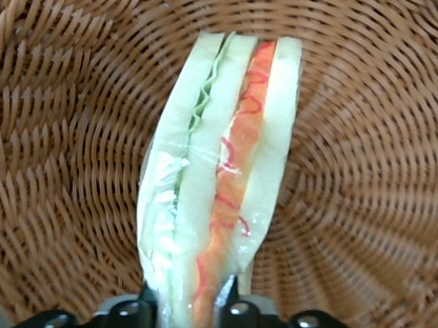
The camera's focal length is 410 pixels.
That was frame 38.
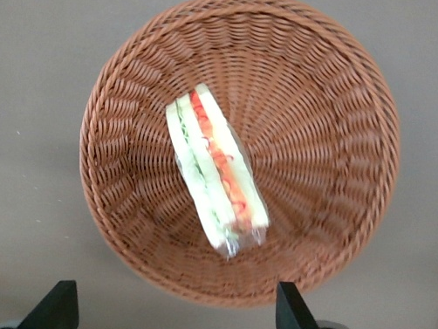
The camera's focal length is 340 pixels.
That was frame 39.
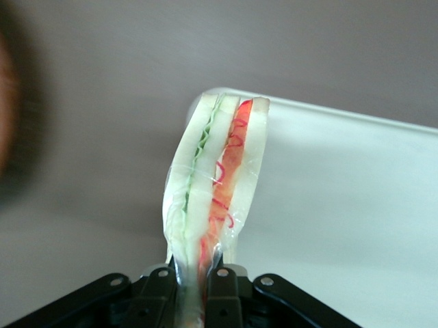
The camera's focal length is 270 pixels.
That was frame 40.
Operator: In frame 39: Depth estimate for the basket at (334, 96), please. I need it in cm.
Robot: approx. 33.8 centimeters
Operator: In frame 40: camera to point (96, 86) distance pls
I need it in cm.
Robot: approx. 25.9 centimeters
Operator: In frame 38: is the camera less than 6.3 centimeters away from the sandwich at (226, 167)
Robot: no
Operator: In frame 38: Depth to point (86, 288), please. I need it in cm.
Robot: approx. 23.7 centimeters
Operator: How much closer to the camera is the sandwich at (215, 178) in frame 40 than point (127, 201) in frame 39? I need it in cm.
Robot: 19.9 centimeters
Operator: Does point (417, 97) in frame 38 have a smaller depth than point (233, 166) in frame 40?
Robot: no
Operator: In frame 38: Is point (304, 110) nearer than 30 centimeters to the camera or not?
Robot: yes
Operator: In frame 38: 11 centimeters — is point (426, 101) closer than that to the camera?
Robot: no
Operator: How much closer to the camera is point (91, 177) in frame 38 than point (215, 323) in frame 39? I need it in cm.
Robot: 16.8 centimeters
